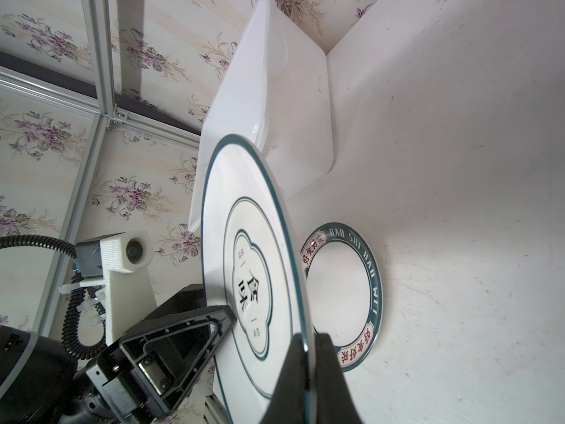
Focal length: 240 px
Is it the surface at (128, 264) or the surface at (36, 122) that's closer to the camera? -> The surface at (128, 264)
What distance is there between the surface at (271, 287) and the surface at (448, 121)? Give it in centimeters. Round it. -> ~25 centimeters
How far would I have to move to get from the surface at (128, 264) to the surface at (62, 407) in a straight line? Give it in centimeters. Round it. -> ~14 centimeters
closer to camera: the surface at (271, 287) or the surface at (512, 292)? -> The surface at (271, 287)
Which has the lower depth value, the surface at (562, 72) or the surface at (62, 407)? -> The surface at (562, 72)
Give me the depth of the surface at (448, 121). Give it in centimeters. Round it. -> ~24 centimeters
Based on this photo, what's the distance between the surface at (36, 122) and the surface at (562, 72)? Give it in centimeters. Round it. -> ~101 centimeters
